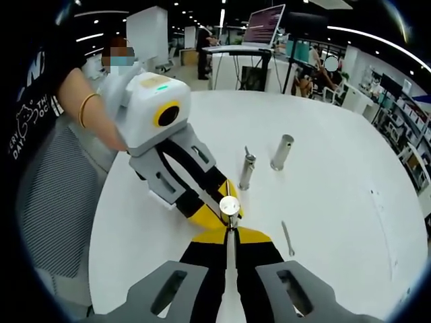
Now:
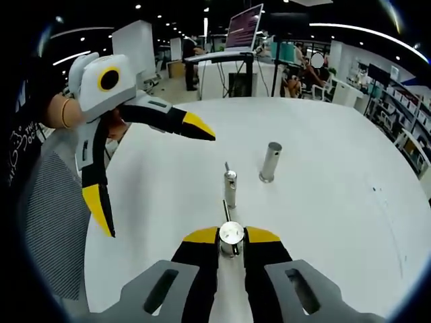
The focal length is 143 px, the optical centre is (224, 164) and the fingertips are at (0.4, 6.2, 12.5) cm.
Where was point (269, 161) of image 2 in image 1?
[282, 151]
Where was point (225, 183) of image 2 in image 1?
[244, 164]
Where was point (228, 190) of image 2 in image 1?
[246, 171]
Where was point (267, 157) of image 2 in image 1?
[279, 147]
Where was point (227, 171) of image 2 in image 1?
[247, 154]
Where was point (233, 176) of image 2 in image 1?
[253, 158]
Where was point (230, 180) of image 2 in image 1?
[250, 161]
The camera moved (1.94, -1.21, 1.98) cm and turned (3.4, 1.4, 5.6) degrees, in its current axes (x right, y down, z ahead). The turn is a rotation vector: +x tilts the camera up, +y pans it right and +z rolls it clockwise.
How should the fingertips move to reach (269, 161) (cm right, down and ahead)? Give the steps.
Same point in image 1: (282, 151)
Lens distortion: small
Corrected for the turn = (282, 151) rotated by (-3.4, -1.4, -5.6) degrees = (277, 154)
Parallax in x = 277 - 269 = 8 px, too small to triangulate
Depth ~ 19.2 cm
Right of the camera ~ 6.3 cm
Down from the camera ~ -0.4 cm
From the fingertips = (right, down, depth) - fingertips = (6.3, -0.4, 19.2) - (0.4, 6.2, 12.5) = (5.9, -6.6, 6.7) cm
If I closed now, would that point be between the fingertips? no
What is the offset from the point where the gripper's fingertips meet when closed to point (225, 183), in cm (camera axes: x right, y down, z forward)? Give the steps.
Same point in image 1: (244, 164)
Lens distortion: small
Corrected for the turn = (244, 164) rotated by (-3.4, -1.4, -5.6) degrees = (241, 171)
Parallax in x = 241 - 225 = 16 px
Pixels from centre = 241 - 224 = 17 px
Depth = (focal length * move right - pixels from centre * move ahead) / parallax = (143 * 1.94 - 17 * 1.98) / 16 = (277.42 - 33.66) / 16 = 243.76 / 16 = 15.2 cm
Right of the camera = (x - centre x) * depth / focal length = (225 - 224) * 15.2 / 143 = 0.1 cm
Down from the camera = (y - centre y) * depth / focal length = (183 - 164) * 15.2 / 143 = 2.0 cm
From the fingertips = (right, down, depth) - fingertips = (0.1, 2.0, 15.2) - (0.4, 6.2, 12.5) = (-0.3, -4.2, 2.7) cm
If I closed now, would that point be between the fingertips? no
